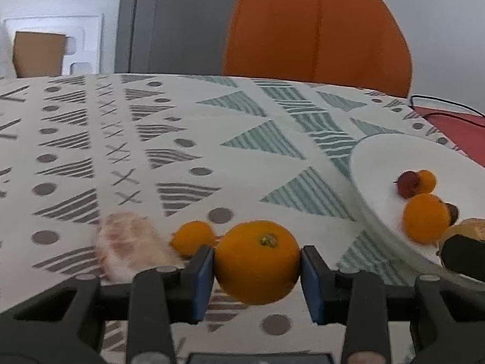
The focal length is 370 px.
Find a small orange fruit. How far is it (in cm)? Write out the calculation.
Pixel: (184, 234)
Edge pixels: (172, 247), (211, 228)
Apparent size = sqrt((211 - 172)^2 + (247 - 228)^2) = 43 px
Actual size: about 2.7 cm
Distance from the camera = focal length * actual size / apparent size = 370 * 2.7 / 43 = 23.2 cm
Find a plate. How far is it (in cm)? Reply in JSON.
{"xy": [379, 159], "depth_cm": 33.6}
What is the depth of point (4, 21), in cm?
120.2
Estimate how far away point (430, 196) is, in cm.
27.7
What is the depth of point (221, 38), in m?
1.65
